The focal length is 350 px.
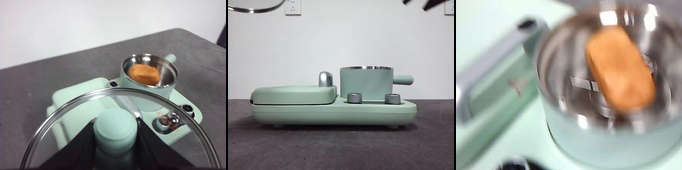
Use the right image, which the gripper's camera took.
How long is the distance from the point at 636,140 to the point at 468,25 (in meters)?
0.260

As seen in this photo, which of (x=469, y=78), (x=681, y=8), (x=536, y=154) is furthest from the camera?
(x=681, y=8)

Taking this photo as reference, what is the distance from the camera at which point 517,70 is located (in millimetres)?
379

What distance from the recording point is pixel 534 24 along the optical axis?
14.73 inches

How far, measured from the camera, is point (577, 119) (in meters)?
0.278

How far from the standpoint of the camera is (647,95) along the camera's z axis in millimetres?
314

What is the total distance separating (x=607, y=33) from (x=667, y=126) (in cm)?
11.7

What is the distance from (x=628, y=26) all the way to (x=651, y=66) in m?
0.049

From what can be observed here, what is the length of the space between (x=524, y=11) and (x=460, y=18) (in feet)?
0.250

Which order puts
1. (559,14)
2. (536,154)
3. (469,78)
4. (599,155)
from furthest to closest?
(559,14), (536,154), (469,78), (599,155)

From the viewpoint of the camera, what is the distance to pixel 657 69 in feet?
1.183

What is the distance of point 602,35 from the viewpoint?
0.344m

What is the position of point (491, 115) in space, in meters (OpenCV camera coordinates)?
(-0.075, 0.030, 0.354)

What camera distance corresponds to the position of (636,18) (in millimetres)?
355

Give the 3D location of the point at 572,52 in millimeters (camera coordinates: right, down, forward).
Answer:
(4, -34, 362)

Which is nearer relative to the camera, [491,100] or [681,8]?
[491,100]

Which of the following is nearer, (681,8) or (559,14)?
(559,14)

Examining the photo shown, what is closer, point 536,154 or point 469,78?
point 469,78

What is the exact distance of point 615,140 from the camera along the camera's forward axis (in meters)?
0.283

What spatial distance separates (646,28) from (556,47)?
94mm

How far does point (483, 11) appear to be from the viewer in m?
0.452

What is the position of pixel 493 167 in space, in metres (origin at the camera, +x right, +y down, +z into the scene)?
(-0.073, 0.080, 0.348)

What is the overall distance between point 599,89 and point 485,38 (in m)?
0.163
